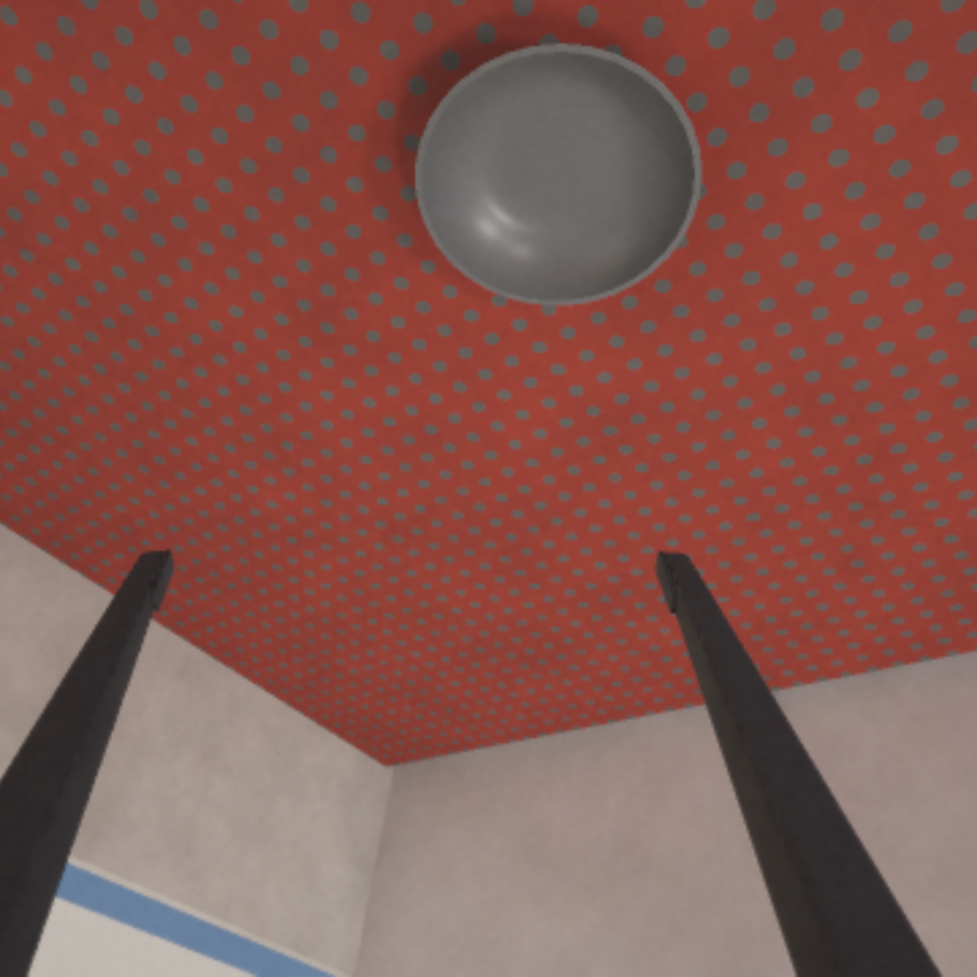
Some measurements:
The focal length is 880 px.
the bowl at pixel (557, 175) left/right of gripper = right
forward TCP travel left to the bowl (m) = 0.28
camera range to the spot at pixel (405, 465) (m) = 0.59
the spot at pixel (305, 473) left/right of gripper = left
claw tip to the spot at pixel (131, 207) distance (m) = 0.36
